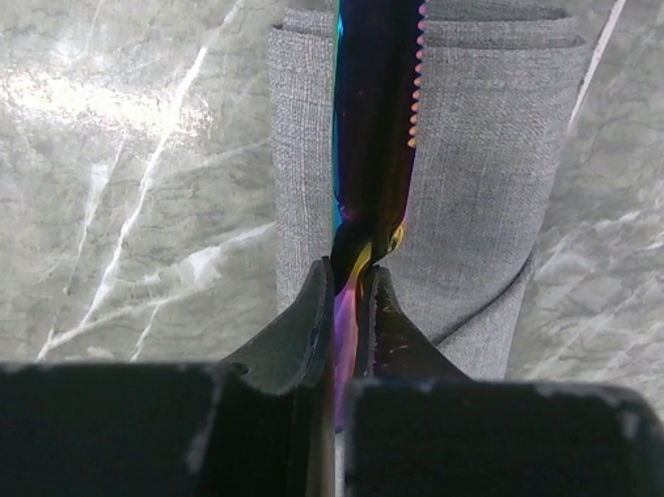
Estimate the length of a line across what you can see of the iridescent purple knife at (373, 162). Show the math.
Physical size ≈ 2.0 cm
Opposite edges: (332, 161), (411, 164)
Size in pixels = √((411 - 332)² + (164 - 161)²) = 79 px
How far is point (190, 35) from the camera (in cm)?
14.5
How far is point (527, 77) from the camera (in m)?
0.142
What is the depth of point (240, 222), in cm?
17.5
